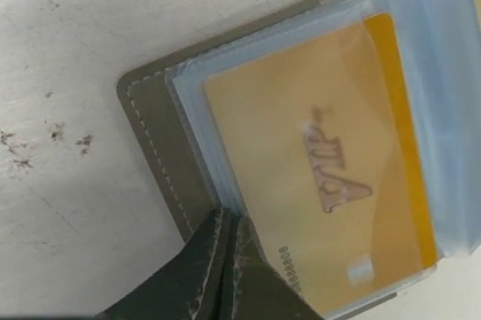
Does the gold credit card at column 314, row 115 measure over 10 cm across?
no
right or left: to end up in the horizontal centre of the frame, which way does the gold credit card move?
left
